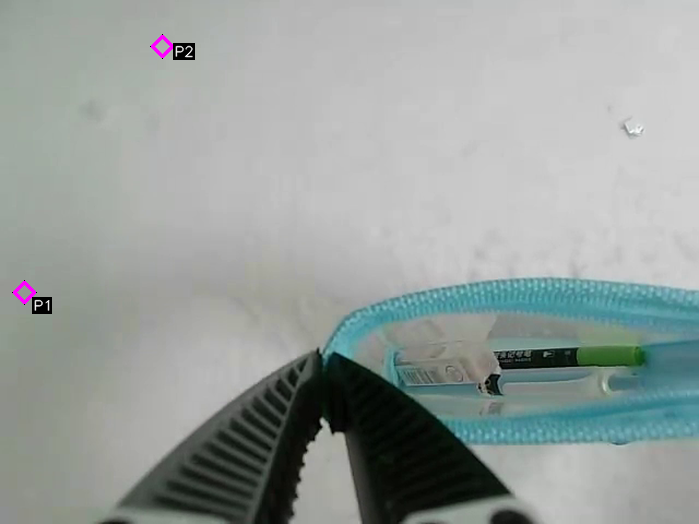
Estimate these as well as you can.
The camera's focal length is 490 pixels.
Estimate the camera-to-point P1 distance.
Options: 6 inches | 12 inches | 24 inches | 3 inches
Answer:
12 inches
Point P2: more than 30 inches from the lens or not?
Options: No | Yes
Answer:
No
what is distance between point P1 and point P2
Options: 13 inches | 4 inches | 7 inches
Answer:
7 inches
